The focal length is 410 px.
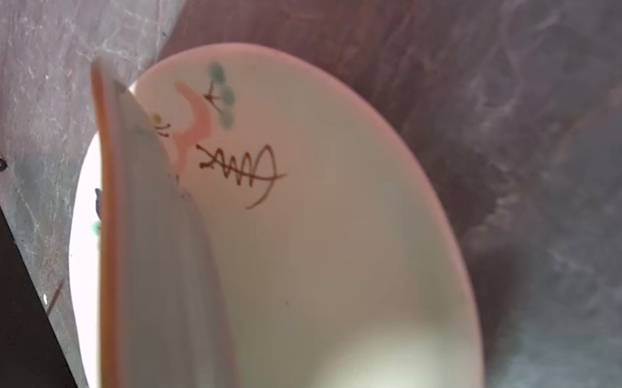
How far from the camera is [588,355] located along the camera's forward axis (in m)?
0.117

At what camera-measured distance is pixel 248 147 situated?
0.148m

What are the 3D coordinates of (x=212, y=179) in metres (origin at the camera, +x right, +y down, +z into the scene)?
(-0.039, -0.005, 0.157)

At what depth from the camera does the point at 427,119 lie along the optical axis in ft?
0.441

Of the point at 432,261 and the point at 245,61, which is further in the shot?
the point at 245,61

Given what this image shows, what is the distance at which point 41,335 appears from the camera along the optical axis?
0.214 meters

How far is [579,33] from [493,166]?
1.25 inches

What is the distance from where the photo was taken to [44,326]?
8.64 inches

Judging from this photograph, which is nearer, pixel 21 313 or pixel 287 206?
pixel 287 206

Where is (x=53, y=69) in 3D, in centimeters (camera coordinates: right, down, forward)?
(-16.3, -7.6, 24.1)

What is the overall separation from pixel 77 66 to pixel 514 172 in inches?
8.83

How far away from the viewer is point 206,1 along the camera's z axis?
0.175 metres

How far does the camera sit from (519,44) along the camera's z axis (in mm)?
124

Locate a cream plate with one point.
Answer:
(328,270)

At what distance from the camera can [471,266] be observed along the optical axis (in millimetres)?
129

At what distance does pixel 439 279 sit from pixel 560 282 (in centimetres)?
3.6

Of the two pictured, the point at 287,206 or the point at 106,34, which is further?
the point at 106,34
